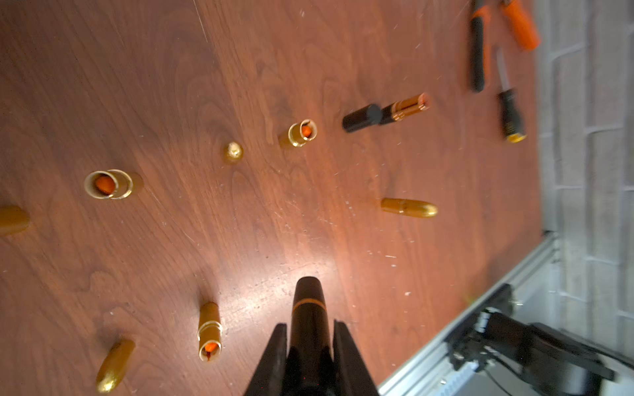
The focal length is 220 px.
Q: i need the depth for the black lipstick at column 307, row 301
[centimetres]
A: 9.8 cm
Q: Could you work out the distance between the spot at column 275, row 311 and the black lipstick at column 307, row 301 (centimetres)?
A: 18.0 cm
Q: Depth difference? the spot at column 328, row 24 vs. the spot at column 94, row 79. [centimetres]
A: 7.8 cm
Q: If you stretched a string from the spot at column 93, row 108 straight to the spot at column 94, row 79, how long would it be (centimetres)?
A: 2.1 cm
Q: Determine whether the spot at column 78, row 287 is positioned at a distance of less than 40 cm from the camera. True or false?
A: True
